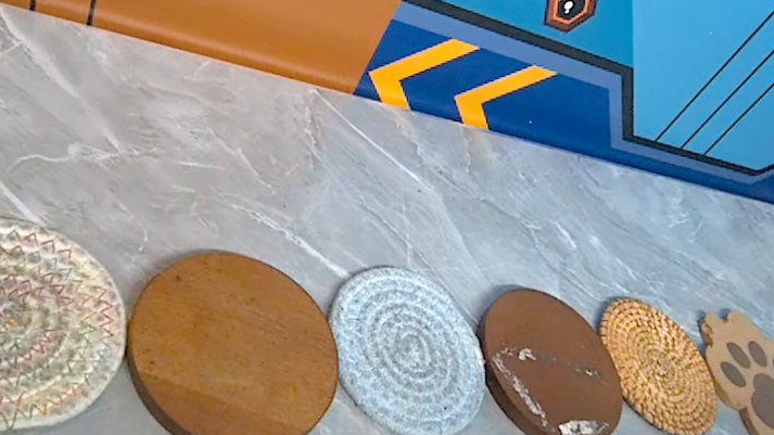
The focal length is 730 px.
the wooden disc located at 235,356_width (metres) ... 0.108
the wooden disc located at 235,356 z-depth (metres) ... 0.373
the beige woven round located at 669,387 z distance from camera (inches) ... 20.9
